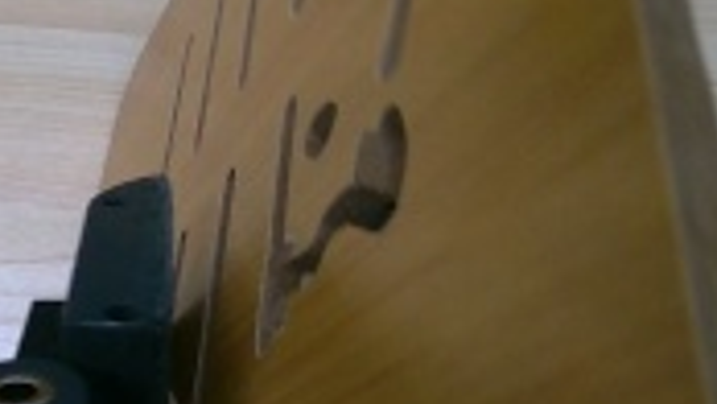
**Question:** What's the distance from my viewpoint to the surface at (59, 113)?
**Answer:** 20.4 cm

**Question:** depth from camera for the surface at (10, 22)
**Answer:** 22.0 cm

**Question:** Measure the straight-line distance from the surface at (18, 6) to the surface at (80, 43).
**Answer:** 2.3 cm

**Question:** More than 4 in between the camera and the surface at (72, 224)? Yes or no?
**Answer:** yes

